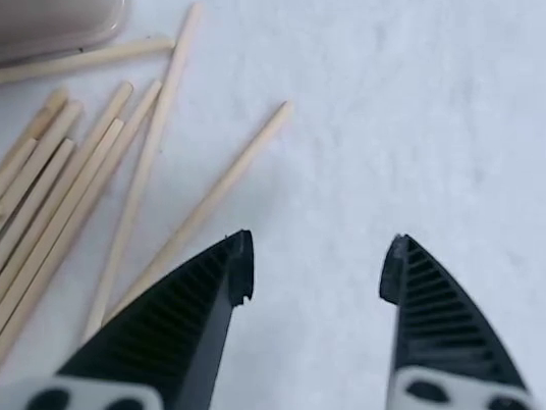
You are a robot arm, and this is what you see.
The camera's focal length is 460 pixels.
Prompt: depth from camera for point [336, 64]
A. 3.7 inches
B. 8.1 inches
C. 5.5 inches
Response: B

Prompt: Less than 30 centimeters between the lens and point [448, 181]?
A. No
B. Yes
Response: B

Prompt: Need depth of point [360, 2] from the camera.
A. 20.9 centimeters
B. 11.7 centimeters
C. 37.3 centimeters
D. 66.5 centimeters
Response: A

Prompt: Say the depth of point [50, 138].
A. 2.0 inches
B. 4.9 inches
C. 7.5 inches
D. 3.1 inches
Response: C

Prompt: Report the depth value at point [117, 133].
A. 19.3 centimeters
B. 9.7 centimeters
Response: A

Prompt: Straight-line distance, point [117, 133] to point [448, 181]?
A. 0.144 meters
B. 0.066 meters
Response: A

